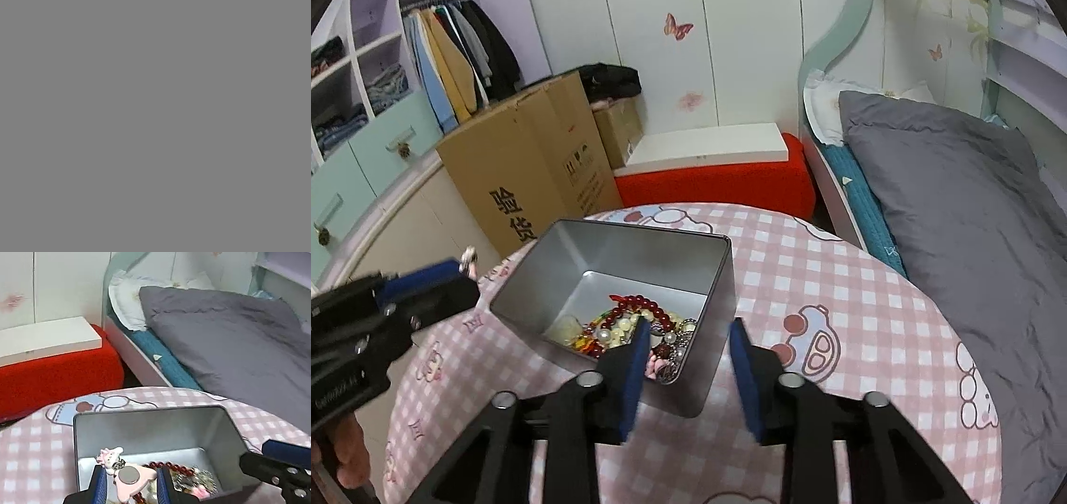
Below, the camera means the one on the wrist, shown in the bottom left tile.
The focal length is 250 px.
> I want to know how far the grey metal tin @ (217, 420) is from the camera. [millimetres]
Approx. 248 millimetres
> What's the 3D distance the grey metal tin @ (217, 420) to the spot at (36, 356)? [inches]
Approx. 37.2 inches
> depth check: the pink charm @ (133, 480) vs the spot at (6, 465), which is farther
The spot at (6, 465)
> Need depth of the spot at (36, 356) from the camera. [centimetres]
Approx. 99.5 centimetres
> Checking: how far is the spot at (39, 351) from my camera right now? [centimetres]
Approx. 99.8 centimetres
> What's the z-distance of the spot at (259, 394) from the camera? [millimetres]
Approx. 778 millimetres
